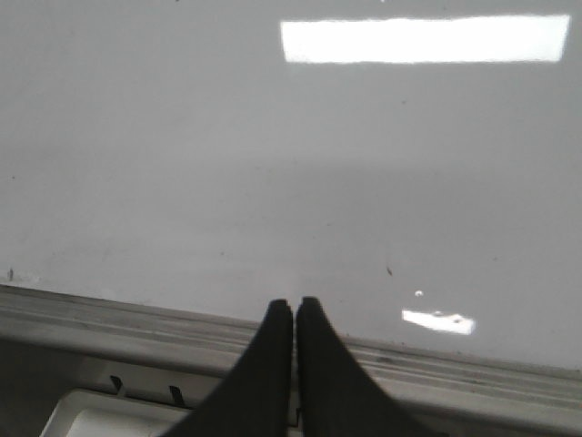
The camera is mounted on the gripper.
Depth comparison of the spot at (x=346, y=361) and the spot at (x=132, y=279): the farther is the spot at (x=132, y=279).
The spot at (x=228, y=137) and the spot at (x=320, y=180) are 46 mm apart.
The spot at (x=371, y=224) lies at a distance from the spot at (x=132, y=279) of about 105 mm.
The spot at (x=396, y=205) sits 187 mm from the camera.
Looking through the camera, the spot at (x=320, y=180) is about 192 mm away.
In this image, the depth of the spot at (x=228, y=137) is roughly 200 mm.
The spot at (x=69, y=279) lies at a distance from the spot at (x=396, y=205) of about 145 mm.
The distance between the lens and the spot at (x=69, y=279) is 196 mm.
